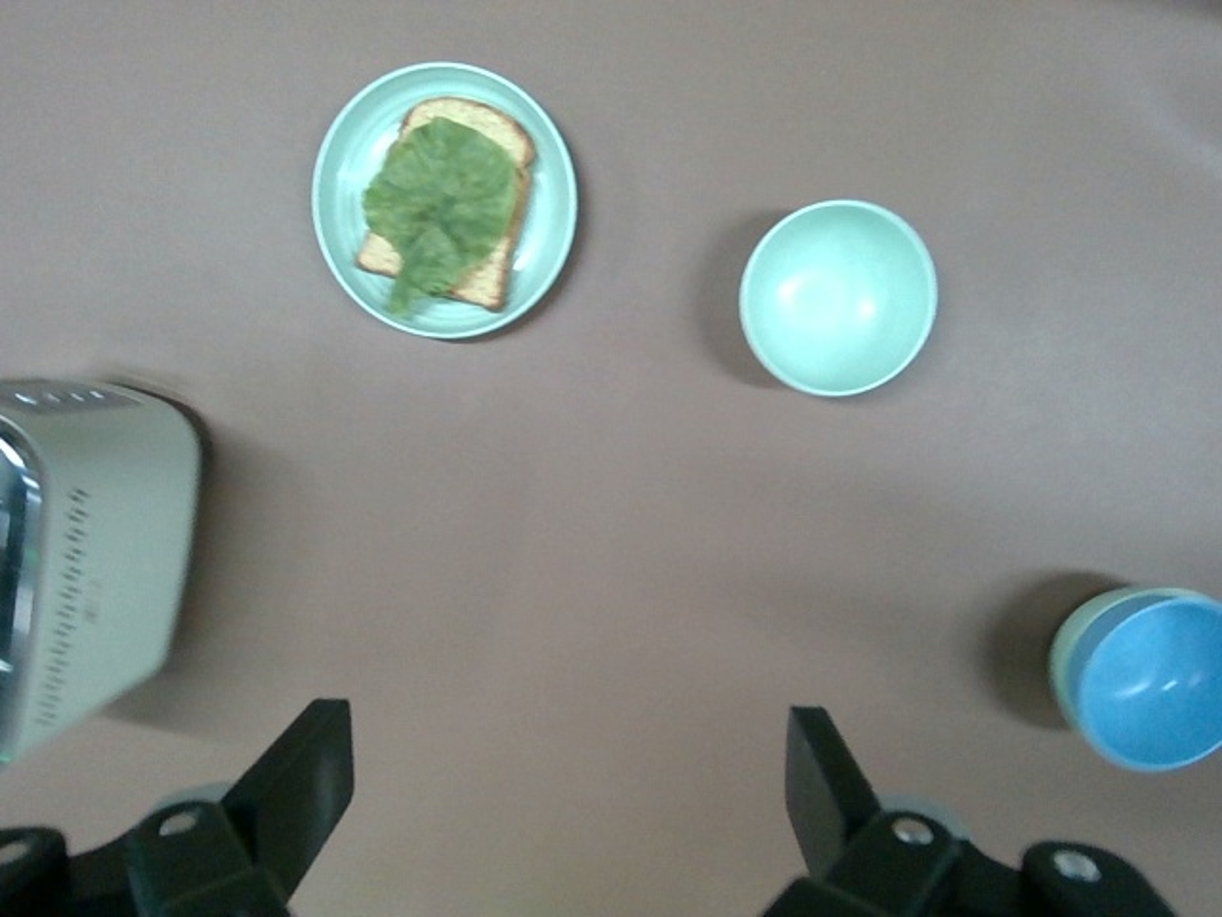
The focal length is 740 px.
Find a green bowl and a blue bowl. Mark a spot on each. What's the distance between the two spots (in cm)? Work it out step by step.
Green bowl: at (837, 297), depth ≈ 56.1 cm
Blue bowl: at (1135, 667), depth ≈ 57.8 cm
Gap in the image plane ≈ 37.5 cm
Depth gap = 57.8 - 56.1 = 1.7 cm
Distance = √(gap in the image plane² + depth gap²) = √(37.5² + 1.7²) = 37.5 cm
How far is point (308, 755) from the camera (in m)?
0.129
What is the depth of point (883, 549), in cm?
59.5
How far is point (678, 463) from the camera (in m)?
0.595
